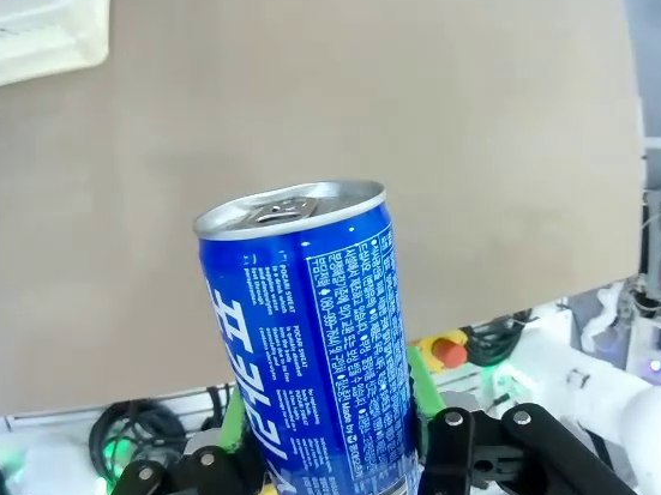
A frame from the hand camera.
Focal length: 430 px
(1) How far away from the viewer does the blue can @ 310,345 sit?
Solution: 9.8 cm
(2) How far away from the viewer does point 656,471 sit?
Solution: 37.7 cm
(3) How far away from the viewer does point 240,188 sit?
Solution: 42.2 cm
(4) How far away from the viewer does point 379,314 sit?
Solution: 10.4 cm
